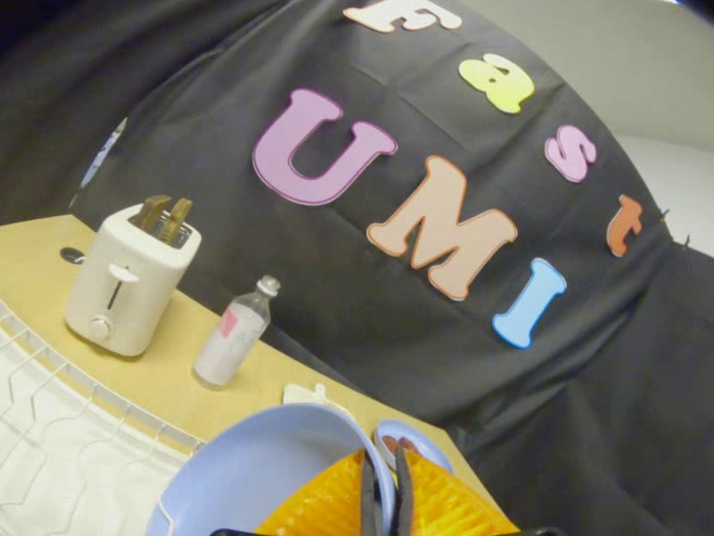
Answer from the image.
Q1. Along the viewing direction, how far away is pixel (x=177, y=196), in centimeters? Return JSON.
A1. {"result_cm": 70.6}

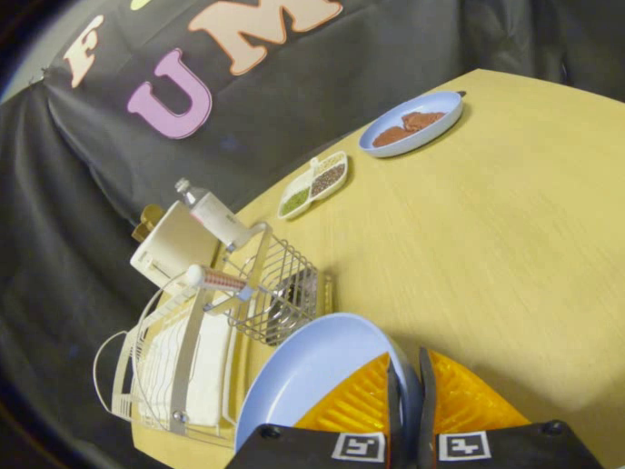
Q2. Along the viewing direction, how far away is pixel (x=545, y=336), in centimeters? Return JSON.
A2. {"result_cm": 13.1}

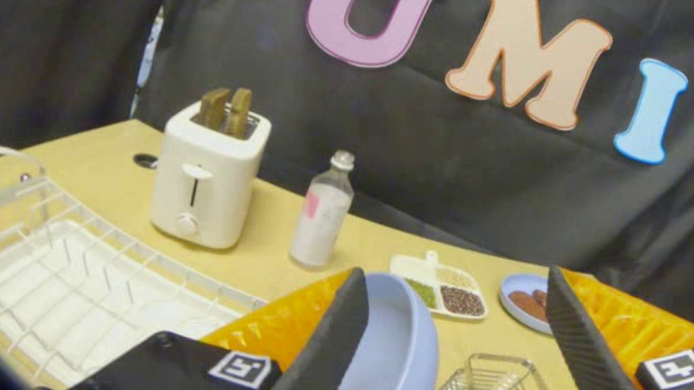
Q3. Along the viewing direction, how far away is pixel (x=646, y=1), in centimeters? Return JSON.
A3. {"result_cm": 60.7}

